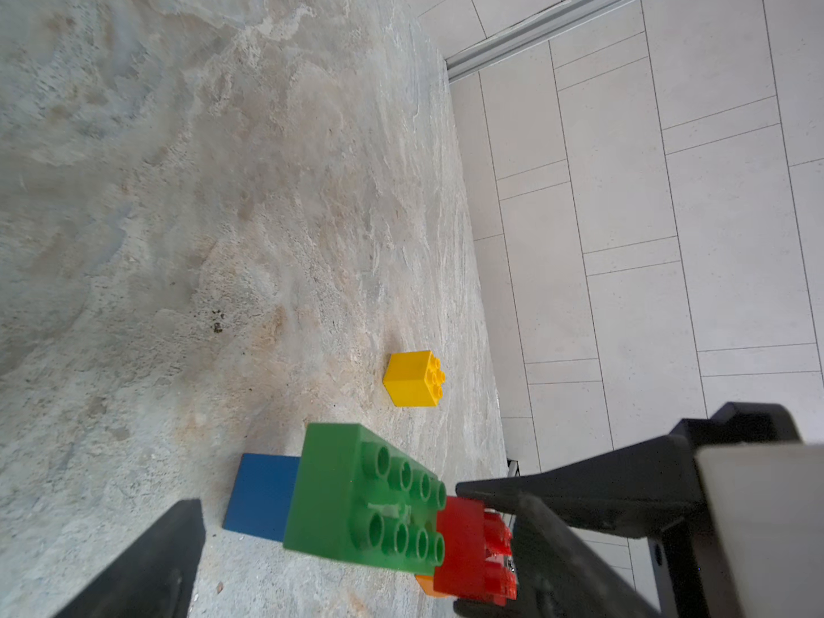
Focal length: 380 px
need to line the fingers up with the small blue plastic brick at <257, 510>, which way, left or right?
Left.
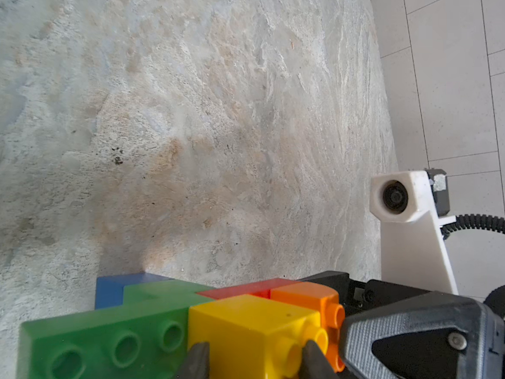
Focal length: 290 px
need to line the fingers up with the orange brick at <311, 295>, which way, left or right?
Right.
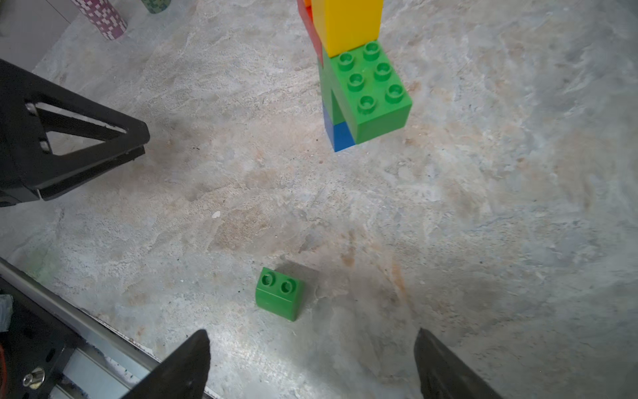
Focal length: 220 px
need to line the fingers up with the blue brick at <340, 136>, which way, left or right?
Right.
